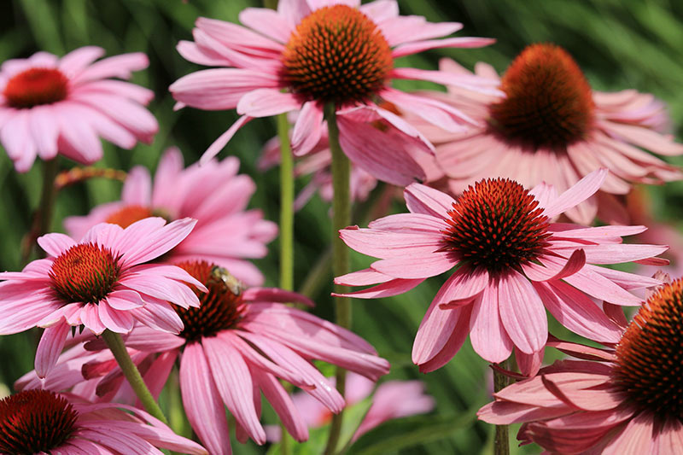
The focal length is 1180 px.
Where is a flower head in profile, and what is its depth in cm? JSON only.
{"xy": [231, 358], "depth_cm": 32.7}
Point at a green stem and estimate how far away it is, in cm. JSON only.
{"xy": [285, 206], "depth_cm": 42.3}
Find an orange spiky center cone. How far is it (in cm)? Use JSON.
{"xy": [336, 57], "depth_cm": 37.8}
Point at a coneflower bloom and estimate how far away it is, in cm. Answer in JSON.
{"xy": [499, 269], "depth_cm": 31.9}
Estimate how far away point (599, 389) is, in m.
0.297
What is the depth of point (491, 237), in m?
0.320
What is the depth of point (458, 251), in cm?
32.4
